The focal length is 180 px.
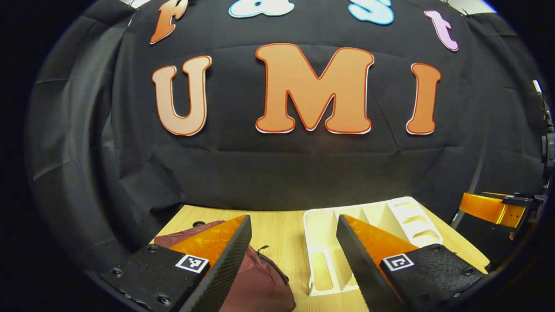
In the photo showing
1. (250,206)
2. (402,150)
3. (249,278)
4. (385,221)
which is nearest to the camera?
(249,278)

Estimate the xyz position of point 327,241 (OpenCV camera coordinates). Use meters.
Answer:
(0.154, 0.313, 0.497)

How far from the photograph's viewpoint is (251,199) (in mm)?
693

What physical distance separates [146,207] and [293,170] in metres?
0.670

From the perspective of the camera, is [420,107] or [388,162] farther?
[388,162]

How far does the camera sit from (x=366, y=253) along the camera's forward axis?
87 millimetres

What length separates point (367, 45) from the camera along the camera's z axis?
1.301ft

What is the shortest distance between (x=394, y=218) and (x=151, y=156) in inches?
36.47

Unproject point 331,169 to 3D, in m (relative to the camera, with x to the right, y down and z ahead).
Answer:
(0.189, 0.057, 0.604)

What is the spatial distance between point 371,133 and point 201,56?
62.8 centimetres

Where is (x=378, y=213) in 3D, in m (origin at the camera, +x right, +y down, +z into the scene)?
(0.305, 0.204, 0.455)

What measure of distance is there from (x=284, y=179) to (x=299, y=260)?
1.068ft

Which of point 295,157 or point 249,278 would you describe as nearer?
point 249,278

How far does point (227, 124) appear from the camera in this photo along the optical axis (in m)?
0.555

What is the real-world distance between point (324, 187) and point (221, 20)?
30.75 inches

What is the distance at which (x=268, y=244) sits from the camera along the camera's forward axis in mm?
536

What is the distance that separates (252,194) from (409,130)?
0.642m

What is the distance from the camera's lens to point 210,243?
104 mm

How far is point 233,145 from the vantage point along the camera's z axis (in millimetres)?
589

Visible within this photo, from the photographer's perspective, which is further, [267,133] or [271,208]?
[271,208]

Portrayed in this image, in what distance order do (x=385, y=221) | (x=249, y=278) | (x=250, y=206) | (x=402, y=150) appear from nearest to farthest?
(x=249, y=278)
(x=385, y=221)
(x=402, y=150)
(x=250, y=206)

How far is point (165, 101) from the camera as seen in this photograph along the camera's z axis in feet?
1.757

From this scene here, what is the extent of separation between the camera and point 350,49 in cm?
41.1
